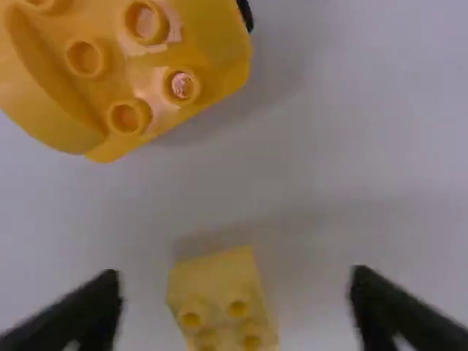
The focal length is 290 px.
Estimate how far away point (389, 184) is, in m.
0.103
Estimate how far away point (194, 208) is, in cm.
10.5
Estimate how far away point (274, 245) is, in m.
0.112
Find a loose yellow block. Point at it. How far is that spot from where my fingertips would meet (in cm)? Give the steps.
Where the fingertips would meet: pixel (237, 284), depth ~ 9.5 cm
Loose yellow block: pixel (219, 281), depth ~ 9.6 cm
Ahead = object depth - fingertip depth = 9.6 - 9.5 = 0.1 cm
Right of the fingertips ~ -0.6 cm
Down from the fingertips ~ 0.0 cm
Total distance = sqrt(ahead**2 + right**2 + down**2) = sqrt(0.1**2 + (-0.6)**2 + 0.0**2) = 0.6 cm
